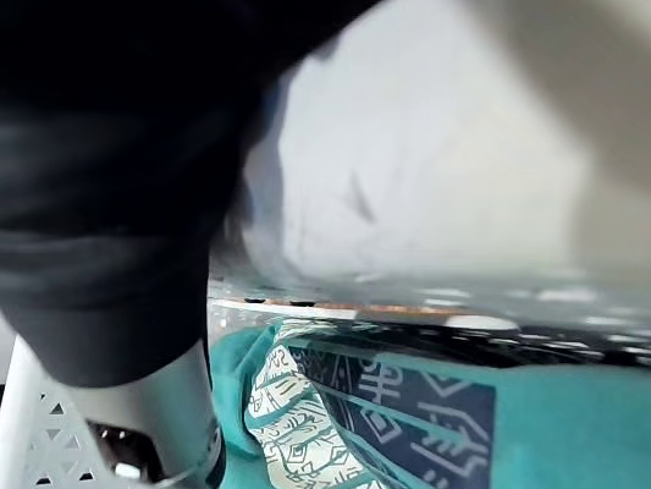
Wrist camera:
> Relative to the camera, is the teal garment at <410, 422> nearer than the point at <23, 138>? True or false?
false
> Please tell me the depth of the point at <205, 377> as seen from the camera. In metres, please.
0.077
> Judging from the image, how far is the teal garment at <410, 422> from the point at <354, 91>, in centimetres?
6.8
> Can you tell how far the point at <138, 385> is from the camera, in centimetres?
6.4
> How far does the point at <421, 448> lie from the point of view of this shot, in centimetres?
7.9
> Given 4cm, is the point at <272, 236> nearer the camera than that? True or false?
false
